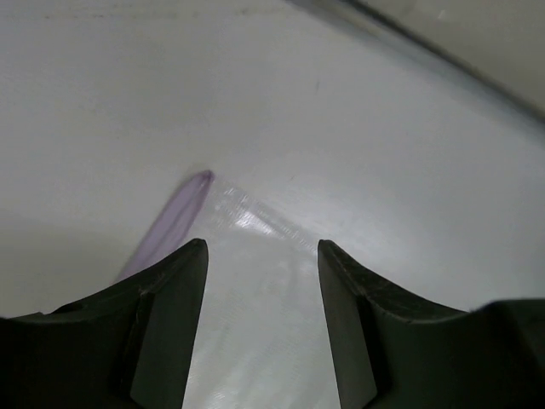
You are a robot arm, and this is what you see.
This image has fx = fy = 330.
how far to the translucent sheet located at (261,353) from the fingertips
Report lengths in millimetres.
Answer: Approximately 177 millimeters.
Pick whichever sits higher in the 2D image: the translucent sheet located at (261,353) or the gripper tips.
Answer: The gripper tips are higher in the 2D image.
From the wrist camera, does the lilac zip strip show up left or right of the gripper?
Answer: Easy: left.
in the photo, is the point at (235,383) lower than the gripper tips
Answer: Yes.
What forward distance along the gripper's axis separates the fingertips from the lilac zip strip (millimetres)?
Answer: About 76 millimeters.
